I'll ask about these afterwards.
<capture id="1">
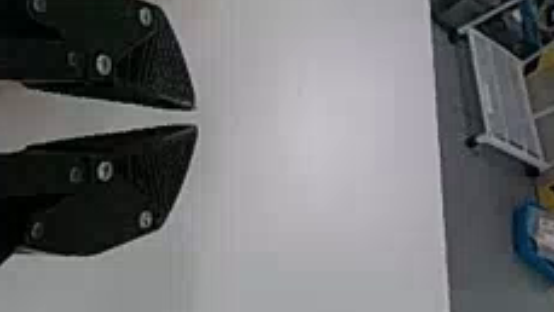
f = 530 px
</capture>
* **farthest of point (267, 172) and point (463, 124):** point (463, 124)
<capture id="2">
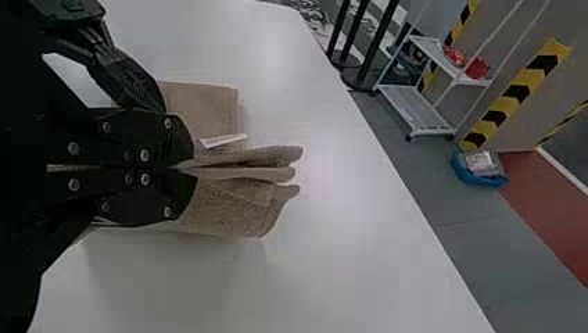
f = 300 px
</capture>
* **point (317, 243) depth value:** 34.4 centimeters
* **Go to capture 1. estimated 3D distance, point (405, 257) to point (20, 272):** 20.4 centimeters
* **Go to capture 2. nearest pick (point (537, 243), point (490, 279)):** point (490, 279)
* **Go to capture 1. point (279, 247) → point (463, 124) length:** 180.8 centimeters
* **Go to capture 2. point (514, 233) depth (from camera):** 168.8 centimeters
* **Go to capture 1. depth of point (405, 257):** 32.4 centimeters
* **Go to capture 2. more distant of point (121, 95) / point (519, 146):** point (519, 146)
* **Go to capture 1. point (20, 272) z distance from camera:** 21.8 centimeters
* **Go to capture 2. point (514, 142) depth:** 222.4 centimeters
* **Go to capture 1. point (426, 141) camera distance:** 38.0 centimeters
